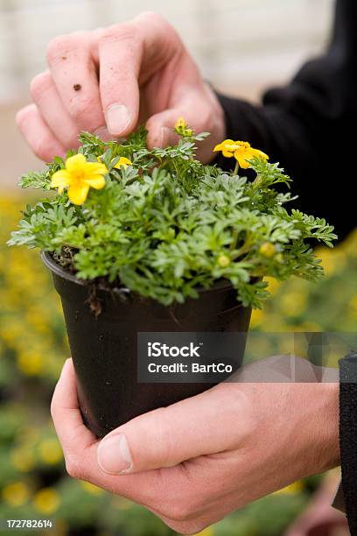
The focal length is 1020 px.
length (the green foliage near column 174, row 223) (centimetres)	15.6
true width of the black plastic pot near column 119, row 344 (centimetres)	10.1
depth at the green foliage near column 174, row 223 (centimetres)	51.2
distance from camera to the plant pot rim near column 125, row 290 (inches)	20.3
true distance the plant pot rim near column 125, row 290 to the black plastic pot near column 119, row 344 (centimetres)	4.0
